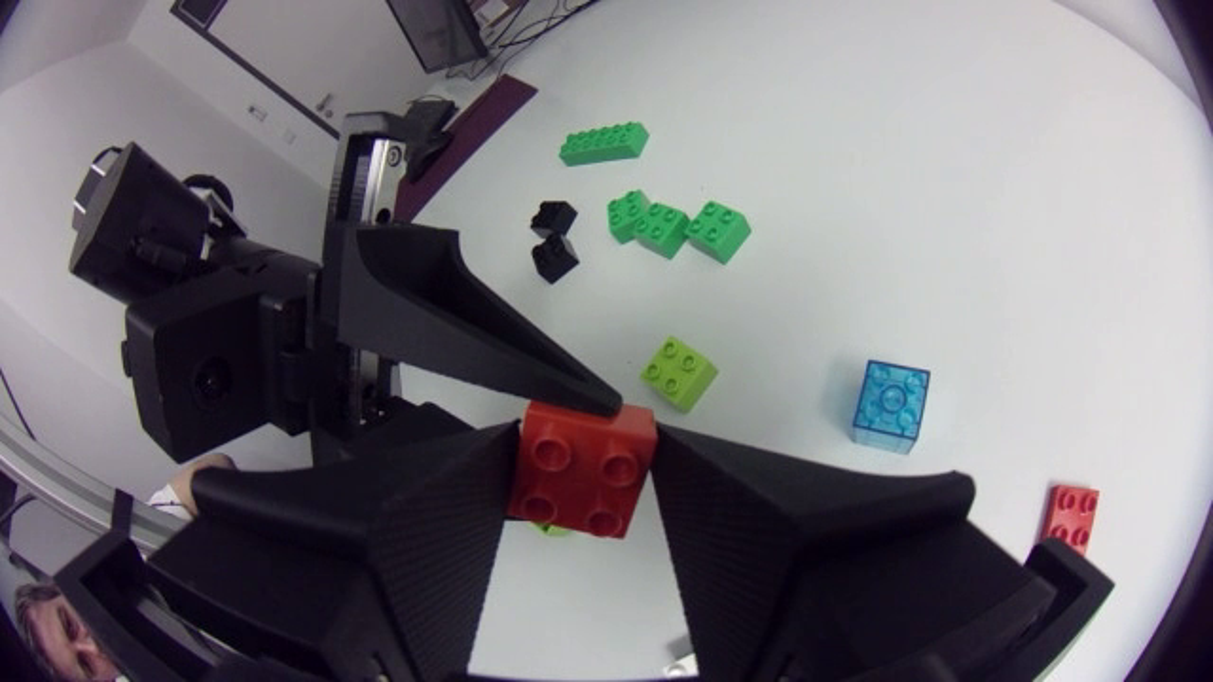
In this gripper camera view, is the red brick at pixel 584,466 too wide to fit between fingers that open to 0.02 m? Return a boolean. true
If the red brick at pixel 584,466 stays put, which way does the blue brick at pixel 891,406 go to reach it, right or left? left
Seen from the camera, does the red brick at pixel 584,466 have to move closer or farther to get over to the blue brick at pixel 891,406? farther
